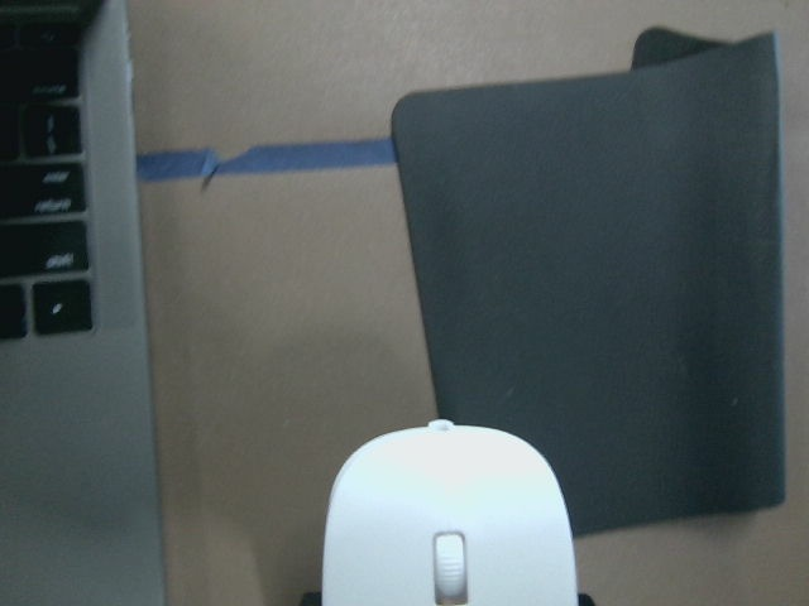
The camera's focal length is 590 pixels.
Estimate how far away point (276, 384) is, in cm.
19.7
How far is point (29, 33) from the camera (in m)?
0.188
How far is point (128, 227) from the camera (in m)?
0.190
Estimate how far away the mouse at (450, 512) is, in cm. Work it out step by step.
True size: about 5.5 cm
Opposite edges: (328, 512), (566, 512)
Size in pixels = 566 - 328 = 238 px
Depth = focal length * true size / size in pixels = 590 * 5.5 / 238 = 13.6 cm
